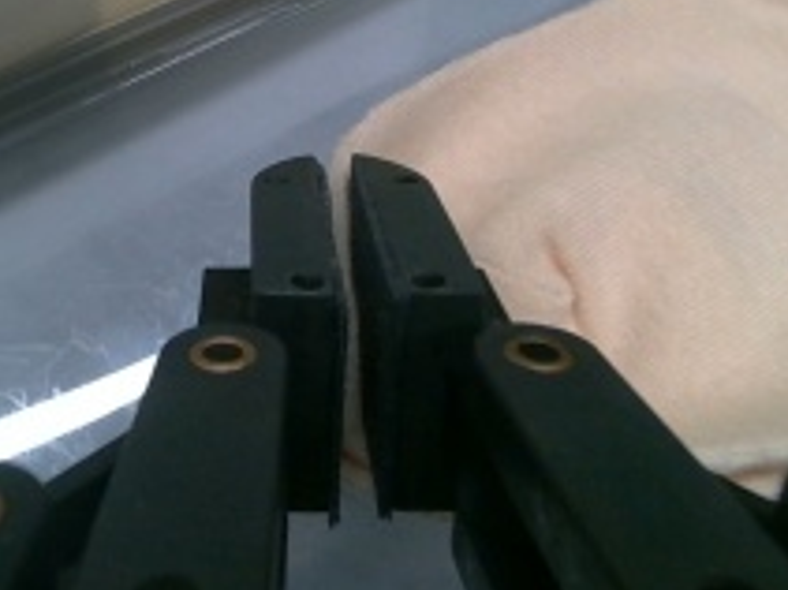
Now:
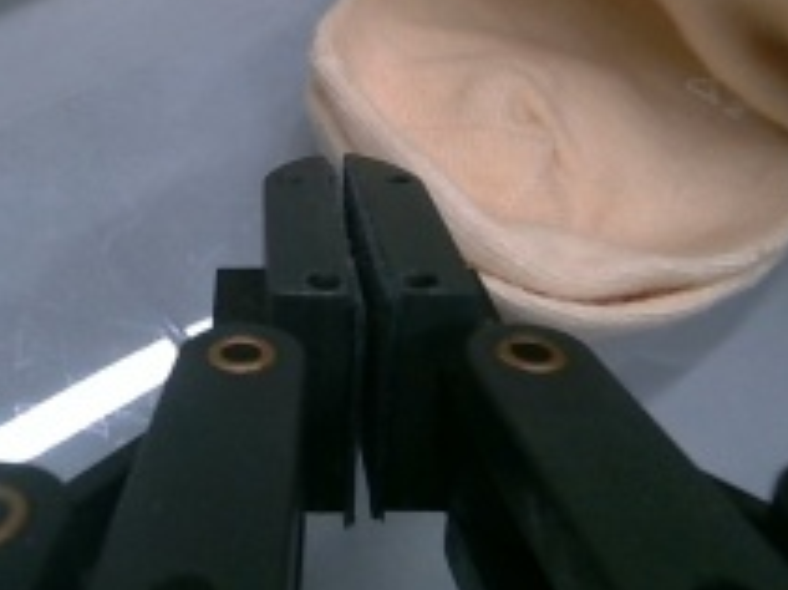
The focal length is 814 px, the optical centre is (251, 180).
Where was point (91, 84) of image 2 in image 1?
[211, 222]
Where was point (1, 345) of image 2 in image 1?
hidden
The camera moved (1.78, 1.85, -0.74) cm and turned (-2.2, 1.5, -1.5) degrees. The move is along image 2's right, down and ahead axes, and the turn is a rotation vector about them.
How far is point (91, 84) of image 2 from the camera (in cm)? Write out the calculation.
In image 1: (211, 222)
Lens distortion: small
Without the rotation = (211, 222) rotated by (2.2, -1.5, 1.5) degrees = (189, 189)
Parallax in y = 189 - 84 = 105 px
Pixels from centre = 189 - 180 = 9 px
Depth = (focal length * move down - pixels from centre * move ahead) / parallax = (814 * 1.85 - 9 * (-0.74)) / 105 = (1505.9 - (-6.66)) / 105 = 1512.56 / 105 = 14.4 cm
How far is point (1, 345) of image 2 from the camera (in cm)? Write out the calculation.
In image 1: hidden, so can't triangulate
Depth by eye ≈ 11.9 cm
